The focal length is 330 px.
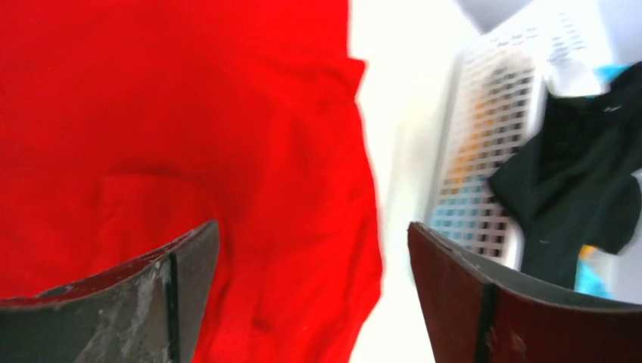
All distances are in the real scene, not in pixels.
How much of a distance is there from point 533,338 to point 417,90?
0.31m

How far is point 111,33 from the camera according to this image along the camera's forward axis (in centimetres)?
17.4

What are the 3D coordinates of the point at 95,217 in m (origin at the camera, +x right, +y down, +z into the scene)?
(-0.120, 0.018, 0.172)

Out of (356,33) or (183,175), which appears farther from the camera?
(356,33)

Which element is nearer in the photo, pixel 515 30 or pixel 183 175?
pixel 183 175

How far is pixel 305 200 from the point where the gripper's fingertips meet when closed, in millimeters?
103

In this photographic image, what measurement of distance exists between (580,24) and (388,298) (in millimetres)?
334

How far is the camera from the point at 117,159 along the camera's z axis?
0.583ft

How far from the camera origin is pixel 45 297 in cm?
6.9

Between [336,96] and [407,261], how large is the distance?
177 mm

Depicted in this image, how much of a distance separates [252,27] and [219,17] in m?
0.02

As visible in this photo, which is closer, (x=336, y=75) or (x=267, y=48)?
(x=267, y=48)

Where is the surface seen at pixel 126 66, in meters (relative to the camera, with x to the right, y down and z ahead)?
(-0.107, -0.065, 0.179)

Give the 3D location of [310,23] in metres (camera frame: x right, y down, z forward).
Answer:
(-0.009, -0.125, 0.253)

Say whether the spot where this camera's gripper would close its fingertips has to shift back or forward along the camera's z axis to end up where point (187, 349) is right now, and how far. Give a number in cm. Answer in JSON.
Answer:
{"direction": "back", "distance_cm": 3.7}

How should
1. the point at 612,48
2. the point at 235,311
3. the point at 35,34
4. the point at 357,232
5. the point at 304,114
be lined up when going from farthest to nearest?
the point at 612,48
the point at 357,232
the point at 304,114
the point at 235,311
the point at 35,34

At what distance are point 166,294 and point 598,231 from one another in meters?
0.44

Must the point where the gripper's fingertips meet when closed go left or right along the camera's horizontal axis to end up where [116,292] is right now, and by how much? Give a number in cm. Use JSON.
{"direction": "left", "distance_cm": 4.3}

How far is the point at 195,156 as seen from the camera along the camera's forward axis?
0.664 ft

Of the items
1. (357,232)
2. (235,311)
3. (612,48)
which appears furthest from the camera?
(612,48)

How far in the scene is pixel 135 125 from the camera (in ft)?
0.60

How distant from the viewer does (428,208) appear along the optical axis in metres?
0.34

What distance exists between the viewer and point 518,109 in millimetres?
261

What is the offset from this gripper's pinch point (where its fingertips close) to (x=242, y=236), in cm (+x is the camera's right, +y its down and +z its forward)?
(-4.9, 1.5, 7.3)

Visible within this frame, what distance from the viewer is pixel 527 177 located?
233 mm

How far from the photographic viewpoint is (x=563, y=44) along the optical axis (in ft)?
1.03

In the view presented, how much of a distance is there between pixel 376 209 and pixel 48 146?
0.23 metres
